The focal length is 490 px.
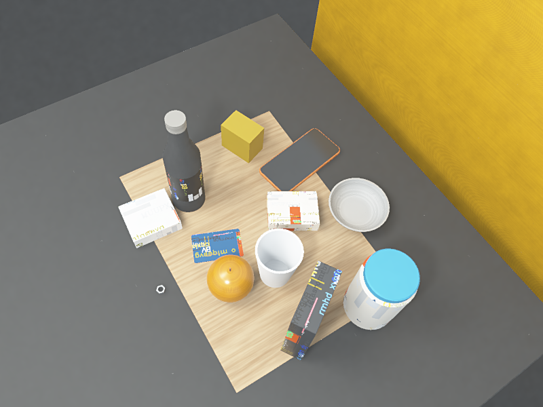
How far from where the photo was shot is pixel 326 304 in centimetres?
63.8

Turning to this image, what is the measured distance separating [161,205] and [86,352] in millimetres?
265

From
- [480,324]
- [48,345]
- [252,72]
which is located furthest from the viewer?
[252,72]

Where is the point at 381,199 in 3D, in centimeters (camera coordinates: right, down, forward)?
(20.3, -0.8, 89.7)

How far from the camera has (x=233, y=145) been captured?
925mm

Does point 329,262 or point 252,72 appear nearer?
point 329,262

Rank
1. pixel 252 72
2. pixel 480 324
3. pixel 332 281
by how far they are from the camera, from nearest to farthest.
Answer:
pixel 332 281 → pixel 480 324 → pixel 252 72

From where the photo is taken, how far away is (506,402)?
1.427 m

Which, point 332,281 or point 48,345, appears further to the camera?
point 48,345

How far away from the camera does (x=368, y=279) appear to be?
679 millimetres

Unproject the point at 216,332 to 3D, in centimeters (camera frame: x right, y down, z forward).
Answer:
(-8.9, 20.7, 78.0)

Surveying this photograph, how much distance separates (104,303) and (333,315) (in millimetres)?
376

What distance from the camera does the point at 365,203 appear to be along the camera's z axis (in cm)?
90.8

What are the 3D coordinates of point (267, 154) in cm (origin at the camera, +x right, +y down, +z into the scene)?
(-0.7, -9.5, 95.2)

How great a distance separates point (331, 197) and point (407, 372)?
1.051ft

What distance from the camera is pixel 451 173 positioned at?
1098 mm

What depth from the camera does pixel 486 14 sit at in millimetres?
830

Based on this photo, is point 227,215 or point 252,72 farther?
point 252,72

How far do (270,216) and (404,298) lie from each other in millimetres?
285

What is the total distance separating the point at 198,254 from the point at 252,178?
18.3cm

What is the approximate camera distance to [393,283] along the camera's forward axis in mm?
679

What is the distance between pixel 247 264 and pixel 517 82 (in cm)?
56.0

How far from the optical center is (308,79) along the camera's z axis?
1.056m
